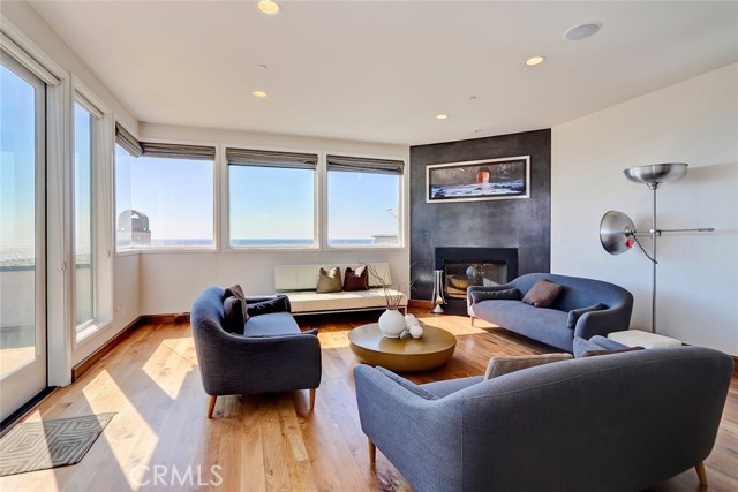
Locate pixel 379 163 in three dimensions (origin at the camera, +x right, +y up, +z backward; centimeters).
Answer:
(19, 141, -590)

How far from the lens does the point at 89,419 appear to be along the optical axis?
2361mm

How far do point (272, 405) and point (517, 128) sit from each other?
4.77 metres

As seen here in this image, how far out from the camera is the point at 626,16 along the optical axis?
2451mm

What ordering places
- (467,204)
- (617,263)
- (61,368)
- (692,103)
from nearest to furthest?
(61,368), (692,103), (617,263), (467,204)

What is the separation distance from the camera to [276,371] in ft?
8.05

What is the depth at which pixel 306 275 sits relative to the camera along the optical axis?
5332mm

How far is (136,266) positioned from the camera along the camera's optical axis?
4.68m

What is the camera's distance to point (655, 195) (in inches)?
146

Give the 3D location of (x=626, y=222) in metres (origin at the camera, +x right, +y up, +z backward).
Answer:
(2.86, 0.26, -3.87)

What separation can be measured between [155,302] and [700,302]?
6479 millimetres

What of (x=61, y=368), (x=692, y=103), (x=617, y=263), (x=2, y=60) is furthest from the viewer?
(x=617, y=263)

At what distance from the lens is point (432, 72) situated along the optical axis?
3297mm

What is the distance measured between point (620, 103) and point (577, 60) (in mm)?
1558

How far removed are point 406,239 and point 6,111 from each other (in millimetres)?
4921

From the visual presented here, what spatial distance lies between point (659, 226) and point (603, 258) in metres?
0.72

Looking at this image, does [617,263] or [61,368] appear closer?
[61,368]

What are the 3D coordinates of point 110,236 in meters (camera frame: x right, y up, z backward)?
(-2.81, 0.10, -3.78)

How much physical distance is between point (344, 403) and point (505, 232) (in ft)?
12.8

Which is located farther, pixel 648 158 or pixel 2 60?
pixel 648 158

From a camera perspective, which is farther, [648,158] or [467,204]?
[467,204]

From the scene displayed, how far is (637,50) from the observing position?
9.50ft

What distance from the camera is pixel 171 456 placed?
1.99 metres
